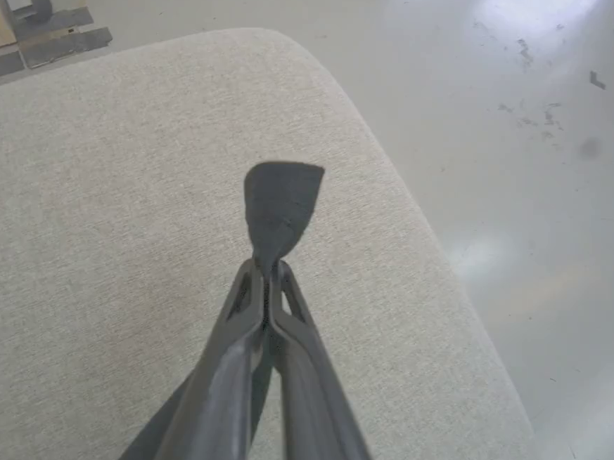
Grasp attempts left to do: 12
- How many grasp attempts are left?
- 12 grasp attempts
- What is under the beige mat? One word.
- Floor
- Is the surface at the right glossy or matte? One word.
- Glossy
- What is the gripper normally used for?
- Grasping and holding objects
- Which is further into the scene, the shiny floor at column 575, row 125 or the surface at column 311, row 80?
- The shiny floor at column 575, row 125
